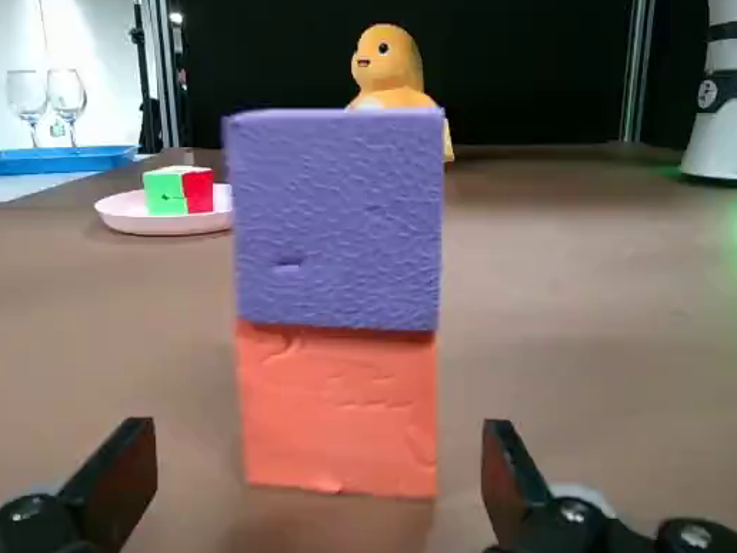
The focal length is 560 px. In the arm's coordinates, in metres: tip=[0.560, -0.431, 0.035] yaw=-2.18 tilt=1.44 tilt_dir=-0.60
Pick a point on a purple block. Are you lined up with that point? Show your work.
Purple block: pixel (336, 187)
Going straight down, the gripper lands at: (329, 533)
Offset right in the picture ≈ 0.006 m
Offset up in the picture ≈ 0.014 m
Picture right, in the arm's axes = (cos(yaw), sin(yaw)) = (cos(-2.18), sin(-2.18)) = (-0.572, -0.820)
Picture up, in the arm's axes = (-sin(yaw), cos(yaw)) = (0.820, -0.572)
Move = offset right * picture right + offset up * picture up = 0.006 * (-0.572, -0.820) + 0.014 * (0.820, -0.572) = (0.008, -0.013) m
New position = tip + move = (0.560, -0.431) + (0.008, -0.013) = (0.568, -0.444) m
Length of the move = sqrt(0.008^2 + (-0.013)^2) = 0.015 m
Lined up (within 0.02 m)? 0.015 < 0.02, so yes
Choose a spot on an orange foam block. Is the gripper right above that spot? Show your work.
Orange foam block: pixel (339, 403)
Going straight down, the gripper lands at: (329, 533)
Offset right in the picture ≈ 0.003 m
Offset up in the picture ≈ 0.018 m
Picture right, in the arm's axes = (cos(yaw), sin(yaw)) = (cos(-2.18), sin(-2.18)) = (-0.572, -0.820)
Picture up, in the arm's axes = (-sin(yaw), cos(yaw)) = (0.820, -0.572)
Move = offset right * picture right + offset up * picture up = 0.003 * (-0.572, -0.820) + 0.018 * (0.820, -0.572) = (0.013, -0.013) m
New position = tip + move = (0.560, -0.431) + (0.013, -0.013) = (0.573, -0.444) m
Length of the move = sqrt(0.013^2 + (-0.013)^2) = 0.018 m
Lined up (within 0.02 m)? 0.018 < 0.02, so yes
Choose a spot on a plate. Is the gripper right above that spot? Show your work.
Plate: pixel (142, 223)
Going straight down, the gripper lands at: (329, 533)
Offset right in the picture ≈ -0.196 m
Offset up in the picture ≈ 0.365 m
Picture right, in the arm's axes = (cos(yaw), sin(yaw)) = (cos(-2.18), sin(-2.18)) = (-0.572, -0.820)
Picture up, in the arm's axes = (-sin(yaw), cos(yaw)) = (0.820, -0.572)
Move = offset right * picture right + offset up * picture up = -0.196 * (-0.572, -0.820) + 0.365 * (0.820, -0.572) = (0.411, -0.048) m
New position = tip + move = (0.560, -0.431) + (0.411, -0.048) = (0.971, -0.479) m
Length of the move = sqrt(0.411^2 + (-0.048)^2) = 0.414 m
Lined up (within 0.02 m)? 0.414 >= 0.02, so no
